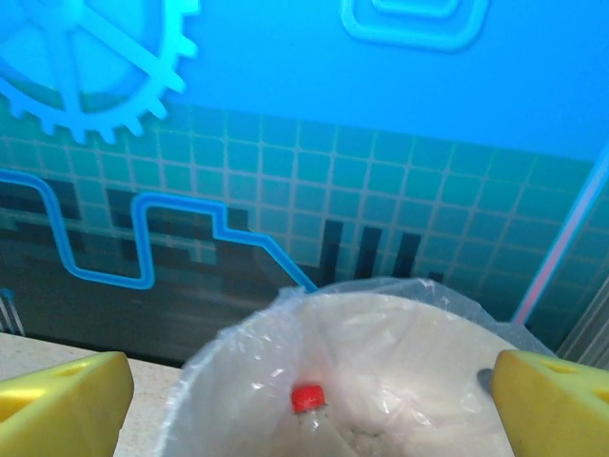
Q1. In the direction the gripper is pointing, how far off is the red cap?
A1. 16.1 cm

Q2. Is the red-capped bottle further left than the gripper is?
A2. no

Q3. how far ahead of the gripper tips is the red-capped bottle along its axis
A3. 14.3 cm

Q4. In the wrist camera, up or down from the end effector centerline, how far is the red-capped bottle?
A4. down 23.4 cm

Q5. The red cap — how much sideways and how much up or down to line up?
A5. left 0.0 cm; down 20.3 cm

